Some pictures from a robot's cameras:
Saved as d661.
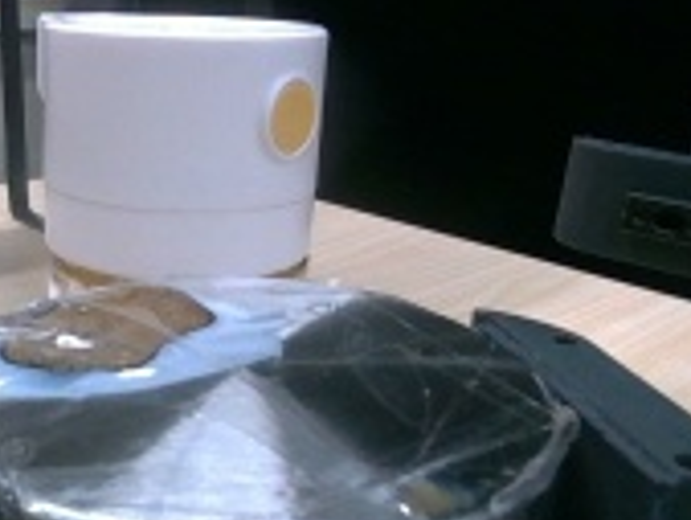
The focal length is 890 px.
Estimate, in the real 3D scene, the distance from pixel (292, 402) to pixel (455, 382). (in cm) 1.7
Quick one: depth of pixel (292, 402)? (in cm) 8.2
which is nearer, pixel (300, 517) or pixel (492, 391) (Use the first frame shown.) pixel (300, 517)
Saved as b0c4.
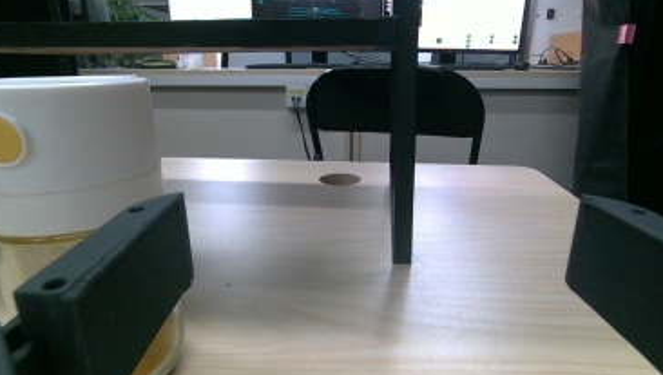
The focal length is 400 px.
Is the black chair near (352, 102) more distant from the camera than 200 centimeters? No.
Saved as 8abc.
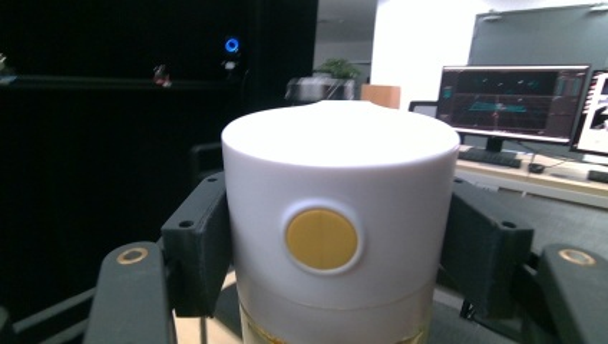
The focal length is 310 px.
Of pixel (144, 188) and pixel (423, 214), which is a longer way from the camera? pixel (144, 188)
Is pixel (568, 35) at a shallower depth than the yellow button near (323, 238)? No.
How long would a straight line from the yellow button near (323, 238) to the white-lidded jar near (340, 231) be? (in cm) 0.4
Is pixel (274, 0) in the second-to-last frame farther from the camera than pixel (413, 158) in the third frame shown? Yes.
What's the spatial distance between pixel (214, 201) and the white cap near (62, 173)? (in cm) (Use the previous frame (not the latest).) 30.2
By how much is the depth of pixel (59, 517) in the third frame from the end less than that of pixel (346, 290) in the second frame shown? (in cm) 21.2
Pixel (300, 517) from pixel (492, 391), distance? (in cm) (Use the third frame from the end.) 3.0
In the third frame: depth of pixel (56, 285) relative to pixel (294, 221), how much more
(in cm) 103.8
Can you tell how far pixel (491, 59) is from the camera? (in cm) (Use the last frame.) 292.4
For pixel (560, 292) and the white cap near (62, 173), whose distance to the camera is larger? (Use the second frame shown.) pixel (560, 292)
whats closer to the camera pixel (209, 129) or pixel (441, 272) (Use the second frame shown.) pixel (441, 272)
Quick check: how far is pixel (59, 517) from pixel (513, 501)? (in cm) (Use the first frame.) 3.5
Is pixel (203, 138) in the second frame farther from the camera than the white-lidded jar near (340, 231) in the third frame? Yes.
